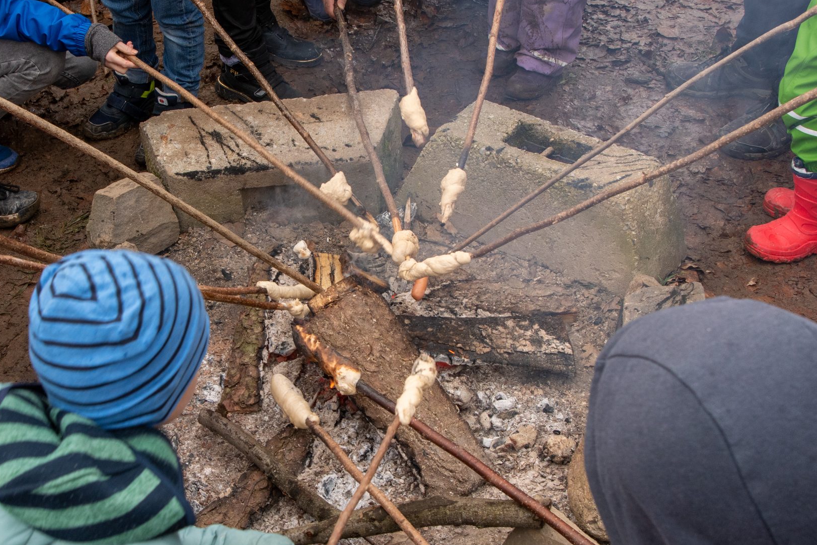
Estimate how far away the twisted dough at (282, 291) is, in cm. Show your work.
Edge pixels: (257, 286), (313, 291)
Physical span ≈ 21.2 cm
Span in the image = √((313 - 257)² + (291 - 286)²) = 56 px
Focal length ≈ 750 px
Depth = focal length · physical span / span in the image = 750 · 21.2 / 56 = 283.9 cm
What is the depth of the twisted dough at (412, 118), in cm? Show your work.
Edge pixels: (405, 94), (424, 145)
Physical span ≈ 20.4 cm
Span in the image = √((424 - 405)² + (145 - 94)²) = 54 px
Depth = focal length · physical span / span in the image = 750 · 20.4 / 54 = 283.3 cm
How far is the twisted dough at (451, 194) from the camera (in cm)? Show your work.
Edge pixels: (464, 169), (439, 220)
Physical span ≈ 20.5 cm
Span in the image = √((464 - 439)² + (220 - 169)²) = 57 px
Depth = focal length · physical span / span in the image = 750 · 20.5 / 57 = 269.7 cm
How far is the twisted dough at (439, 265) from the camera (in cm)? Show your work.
Edge pixels: (398, 270), (470, 260)
Physical span ≈ 25.3 cm
Span in the image = √((470 - 398)² + (270 - 260)²) = 73 px
Depth = focal length · physical span / span in the image = 750 · 25.3 / 73 = 259.9 cm
